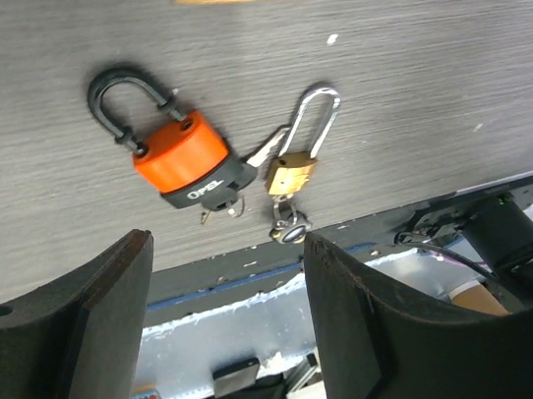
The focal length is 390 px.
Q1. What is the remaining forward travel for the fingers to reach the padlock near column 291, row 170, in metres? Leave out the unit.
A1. 0.083

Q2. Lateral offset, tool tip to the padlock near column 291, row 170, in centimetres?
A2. 3.8 to the right

